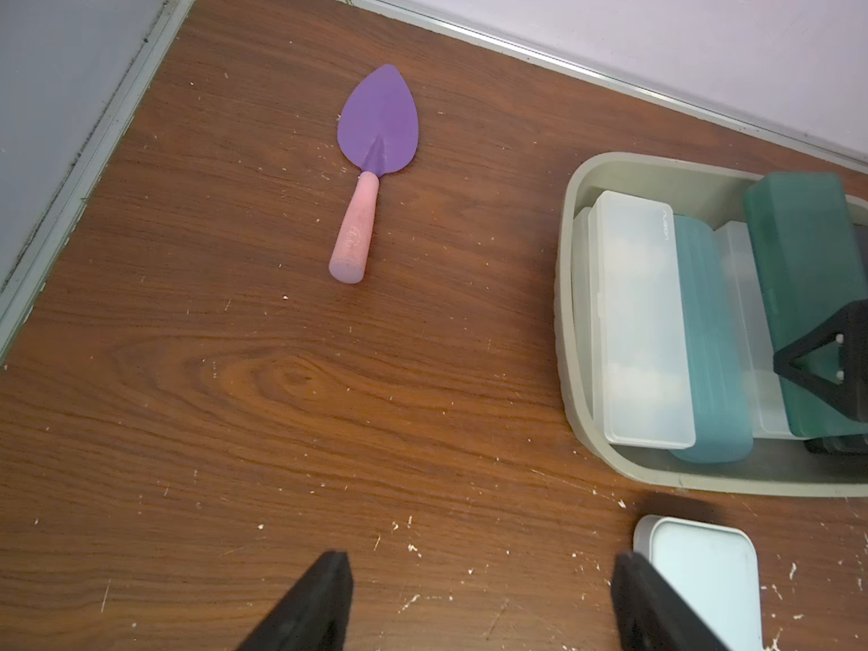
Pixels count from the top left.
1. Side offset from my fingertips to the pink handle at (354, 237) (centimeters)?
left by 10.0
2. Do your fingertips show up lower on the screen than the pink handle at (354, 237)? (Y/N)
Y.
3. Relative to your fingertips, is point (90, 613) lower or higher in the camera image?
Lower.
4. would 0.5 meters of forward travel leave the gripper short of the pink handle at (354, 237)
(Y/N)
N.
